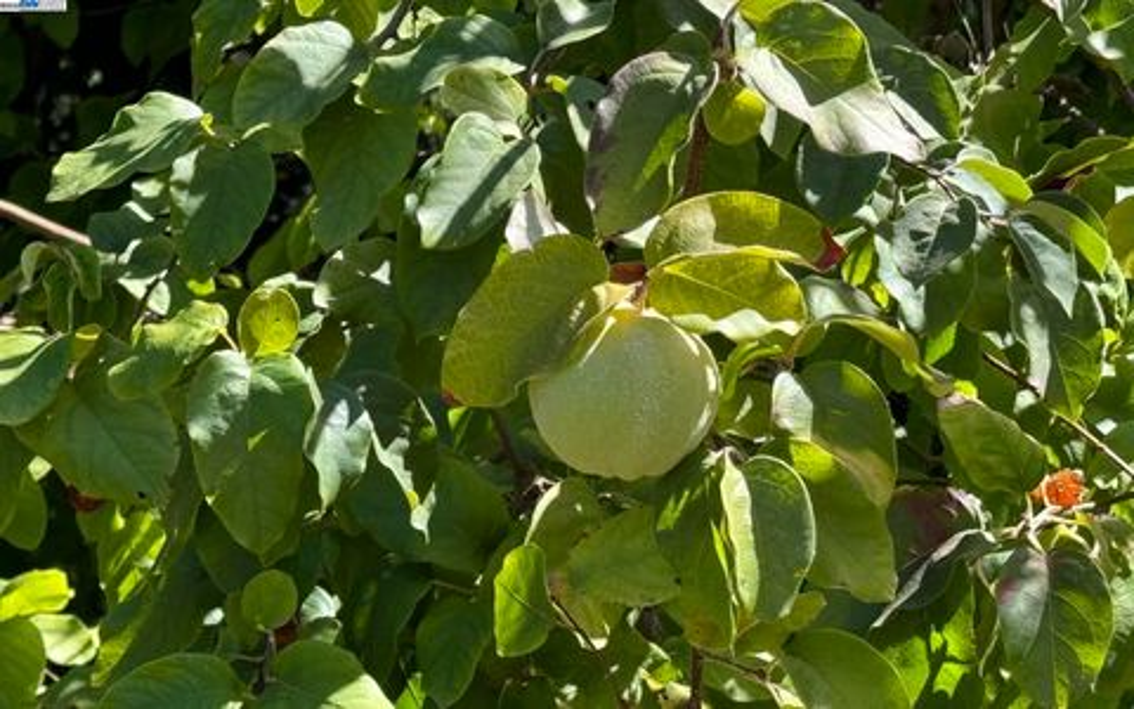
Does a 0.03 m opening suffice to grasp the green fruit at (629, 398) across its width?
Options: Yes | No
No
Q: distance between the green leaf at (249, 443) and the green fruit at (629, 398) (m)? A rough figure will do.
0.2 m
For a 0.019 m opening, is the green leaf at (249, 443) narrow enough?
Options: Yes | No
No
